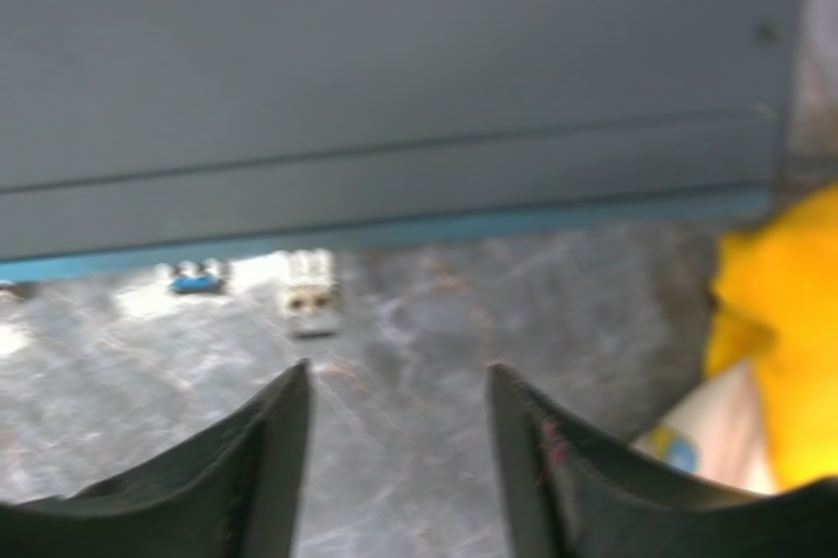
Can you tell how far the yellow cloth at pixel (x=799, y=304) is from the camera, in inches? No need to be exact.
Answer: 5in
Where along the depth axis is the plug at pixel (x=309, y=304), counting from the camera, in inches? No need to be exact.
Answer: 6in
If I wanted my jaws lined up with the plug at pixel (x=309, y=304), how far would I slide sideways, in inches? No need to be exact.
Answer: left: 1in
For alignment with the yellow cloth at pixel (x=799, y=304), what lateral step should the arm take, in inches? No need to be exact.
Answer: right: 4in
